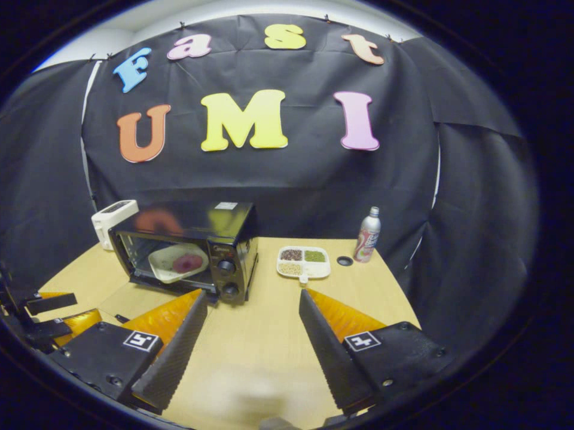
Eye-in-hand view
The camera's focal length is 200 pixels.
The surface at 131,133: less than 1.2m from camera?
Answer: Yes
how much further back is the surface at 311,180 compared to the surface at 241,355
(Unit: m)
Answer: 0.466
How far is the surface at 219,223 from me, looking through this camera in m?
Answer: 0.397
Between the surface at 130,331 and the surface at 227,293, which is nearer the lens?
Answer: surface at 130,331
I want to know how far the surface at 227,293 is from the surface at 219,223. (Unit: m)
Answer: 0.178
